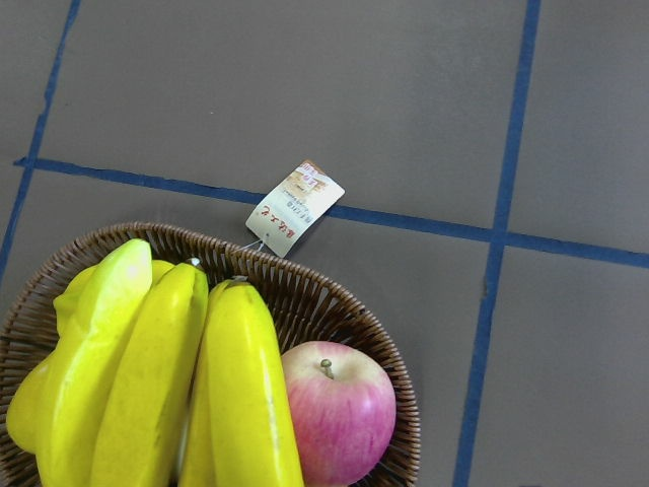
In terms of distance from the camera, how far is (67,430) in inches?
10.13

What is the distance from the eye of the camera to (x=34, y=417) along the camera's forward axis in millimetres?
294

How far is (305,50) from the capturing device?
388 mm

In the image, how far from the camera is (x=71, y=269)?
35.4 cm

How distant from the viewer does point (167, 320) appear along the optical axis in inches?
10.56

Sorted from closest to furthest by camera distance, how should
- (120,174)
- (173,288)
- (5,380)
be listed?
1. (173,288)
2. (5,380)
3. (120,174)

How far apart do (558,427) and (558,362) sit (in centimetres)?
4.3

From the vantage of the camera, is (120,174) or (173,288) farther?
(120,174)

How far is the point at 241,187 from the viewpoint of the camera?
1.244 ft

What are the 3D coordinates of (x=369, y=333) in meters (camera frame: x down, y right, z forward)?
(0.061, 0.029, 0.312)

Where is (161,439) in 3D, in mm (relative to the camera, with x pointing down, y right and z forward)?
(107, -88, 252)

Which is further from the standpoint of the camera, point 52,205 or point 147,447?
point 52,205

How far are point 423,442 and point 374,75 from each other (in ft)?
0.915

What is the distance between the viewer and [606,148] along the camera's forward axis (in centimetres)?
33.6

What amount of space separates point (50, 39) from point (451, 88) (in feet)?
1.203

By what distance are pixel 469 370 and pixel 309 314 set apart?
0.119 meters

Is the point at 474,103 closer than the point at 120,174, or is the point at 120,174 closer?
the point at 474,103

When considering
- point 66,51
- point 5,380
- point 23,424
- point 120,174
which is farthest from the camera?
point 66,51

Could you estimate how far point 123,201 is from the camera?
0.396 meters

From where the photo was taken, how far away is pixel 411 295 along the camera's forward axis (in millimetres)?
344

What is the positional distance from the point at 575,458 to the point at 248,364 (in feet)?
0.762

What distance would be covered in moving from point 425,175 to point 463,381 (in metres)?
0.153

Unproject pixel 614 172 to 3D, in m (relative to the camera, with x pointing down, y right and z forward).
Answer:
(-0.049, 0.205, 0.333)
